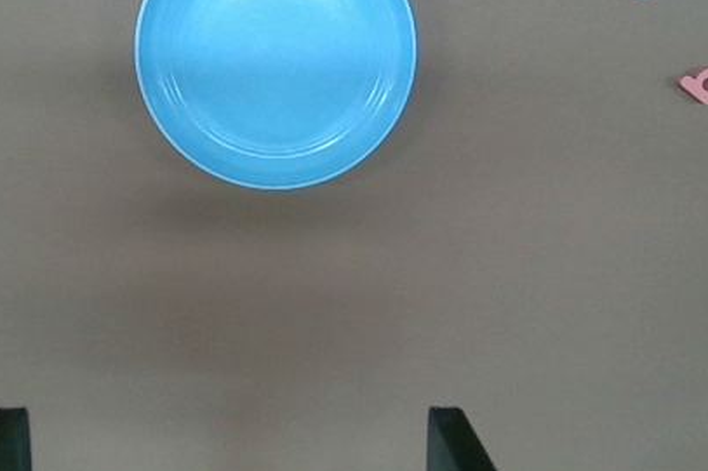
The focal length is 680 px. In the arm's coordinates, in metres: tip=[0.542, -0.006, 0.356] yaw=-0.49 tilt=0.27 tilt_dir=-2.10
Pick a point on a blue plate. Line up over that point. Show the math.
Blue plate: pixel (277, 25)
Where the gripper would land: (263, 82)
Offset right in the image ≈ 0.011 m
Offset up in the image ≈ 0.041 m
Image right, in the arm's axes = (cos(yaw), sin(yaw)) = (cos(-0.49), sin(-0.49)) = (0.882, -0.471)
Image up, in the arm's axes = (-sin(yaw), cos(yaw)) = (0.471, 0.882)
Move = offset right * image right + offset up * image up = 0.011 * (0.882, -0.471) + 0.041 * (0.471, 0.882) = (0.029, 0.031) m
Goal = tip + move = (0.542, -0.006) + (0.029, 0.031) = (0.571, 0.025) m
Distance to move = sqrt(0.029^2 + 0.031^2) = 0.042 m
Lined up to begin with (within 0.02 m)? 0.042 >= 0.02, so no
